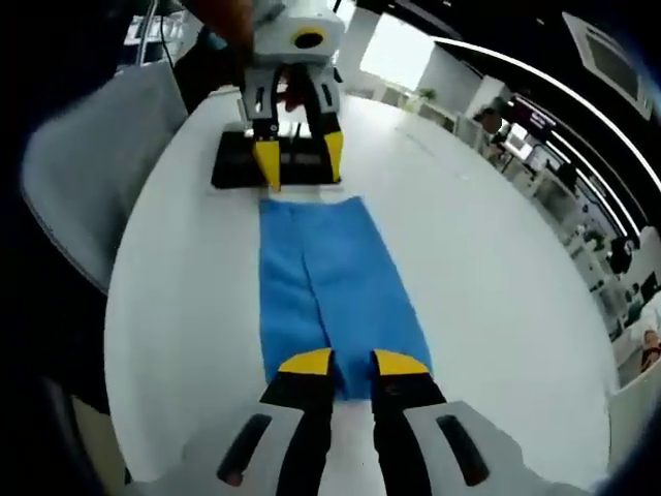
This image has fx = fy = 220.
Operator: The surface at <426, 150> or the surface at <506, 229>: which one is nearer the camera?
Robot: the surface at <506, 229>
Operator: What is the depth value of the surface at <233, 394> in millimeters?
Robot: 98 mm
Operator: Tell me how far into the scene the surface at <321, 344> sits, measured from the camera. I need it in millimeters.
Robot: 137 mm
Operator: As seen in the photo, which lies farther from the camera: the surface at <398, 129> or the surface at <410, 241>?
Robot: the surface at <398, 129>
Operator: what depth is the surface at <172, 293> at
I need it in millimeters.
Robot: 122 mm
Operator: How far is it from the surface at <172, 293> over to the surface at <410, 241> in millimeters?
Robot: 233 mm
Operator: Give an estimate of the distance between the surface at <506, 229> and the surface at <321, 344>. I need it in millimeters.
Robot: 440 mm
